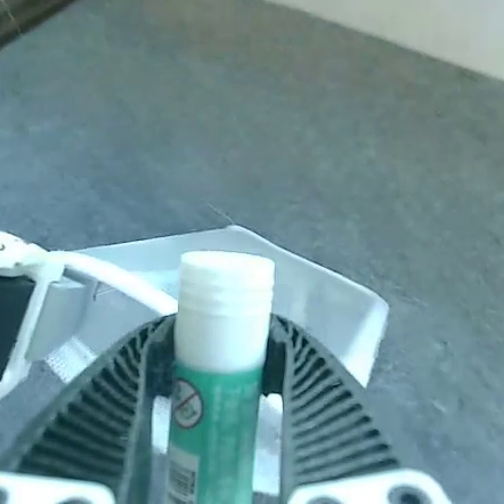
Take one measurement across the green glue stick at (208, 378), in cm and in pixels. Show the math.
True size ≈ 2.1 cm
Edges: (173, 375), (261, 383)
Size in the image = √((261 - 173)² + (383 - 375)²) = 88 px
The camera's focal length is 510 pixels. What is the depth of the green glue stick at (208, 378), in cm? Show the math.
Depth = focal length × true size / size in the image = 510 × 2.1 / 88 = 12.2 cm
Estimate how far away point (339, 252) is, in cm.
38.6
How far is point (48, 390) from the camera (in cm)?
35.5
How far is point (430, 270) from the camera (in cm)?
36.7
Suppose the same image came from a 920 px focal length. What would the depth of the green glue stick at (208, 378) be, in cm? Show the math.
Depth = focal length × true size / size in the image = 920 × 2.1 / 88 = 22.0 cm
